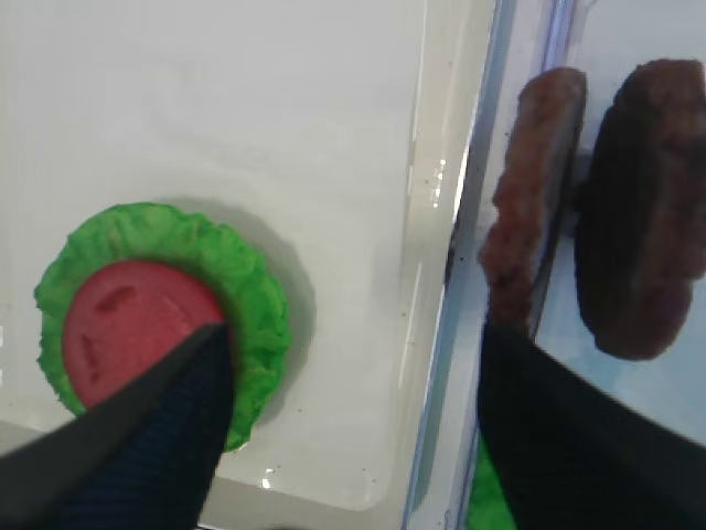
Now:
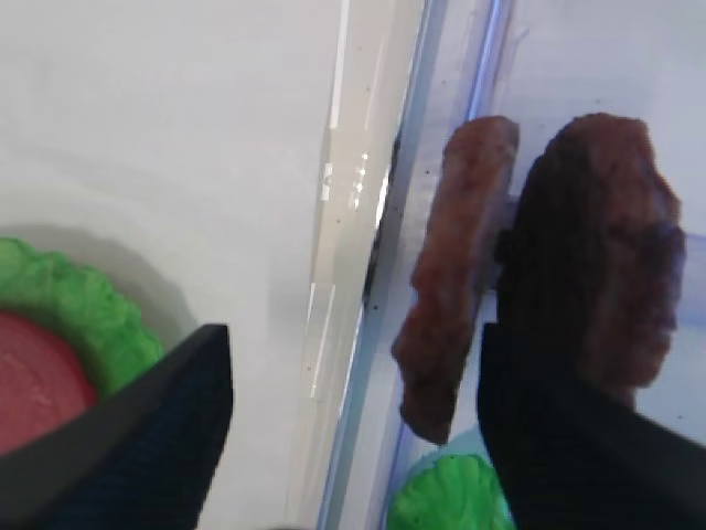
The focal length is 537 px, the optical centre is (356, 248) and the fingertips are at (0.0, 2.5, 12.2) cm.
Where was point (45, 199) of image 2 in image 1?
[187, 174]
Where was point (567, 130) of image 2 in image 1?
[631, 77]
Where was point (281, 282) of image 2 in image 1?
[378, 242]
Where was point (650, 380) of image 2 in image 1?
[702, 271]
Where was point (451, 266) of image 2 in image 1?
[526, 184]
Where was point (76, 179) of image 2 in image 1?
[211, 157]
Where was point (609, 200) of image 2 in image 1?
[663, 123]
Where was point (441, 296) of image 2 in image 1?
[518, 209]
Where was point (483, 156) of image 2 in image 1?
[553, 94]
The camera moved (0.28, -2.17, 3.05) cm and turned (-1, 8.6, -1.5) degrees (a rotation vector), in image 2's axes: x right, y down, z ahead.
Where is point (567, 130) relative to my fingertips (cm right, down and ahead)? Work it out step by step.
Match in image 1: (631, 77)
Lens distortion: small
Corrected for the turn = (631, 77) rotated by (1, -8.6, 1.5) degrees = (541, 83)
Disparity in y = 83 - 130 = -47 px
Pixels from centre = 83 - 248 = -165 px
Depth = (focal length * move down - pixels from centre * move ahead) / disparity = (537 * (-2.17) - (-165) * 3.05) / (-47) = (-1165.29 - (-503.25)) / (-47) = -662.04 / (-47) = 14.1 cm
Right of the camera = (x - centre x) * depth / focal length = (567 - 356) * 14.1 / 537 = 5.5 cm
Down from the camera = (y - centre y) * depth / focal length = (130 - 248) * 14.1 / 537 = -3.1 cm
Offset = (right, down, depth) - fingertips = (5.5, -3.1, 14.1) - (0.0, 2.5, 12.2) = (5.5, -5.6, 1.9) cm
Would the fingertips close on that exact spot? no
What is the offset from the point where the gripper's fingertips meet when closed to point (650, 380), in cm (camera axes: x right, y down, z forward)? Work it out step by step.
Match in image 1: (702, 271)
Lens distortion: small
Corrected for the turn = (702, 271) rotated by (1, -8.6, 1.5) degrees = (597, 267)
Disparity in y = 267 - 380 = -113 px
Pixels from centre = 267 - 248 = 19 px
Depth = (focal length * move down - pixels from centre * move ahead) / disparity = (537 * (-2.17) - 19 * 3.05) / (-113) = (-1165.29 - 57.95) / (-113) = -1223.24 / (-113) = 10.8 cm
Right of the camera = (x - centre x) * depth / focal length = (650 - 356) * 10.8 / 537 = 5.9 cm
Down from the camera = (y - centre y) * depth / focal length = (380 - 248) * 10.8 / 537 = 2.7 cm
Offset = (right, down, depth) - fingertips = (5.9, 2.7, 10.8) - (0.0, 2.5, 12.2) = (5.9, 0.2, -1.4) cm
Would the fingertips close on that exact spot? no
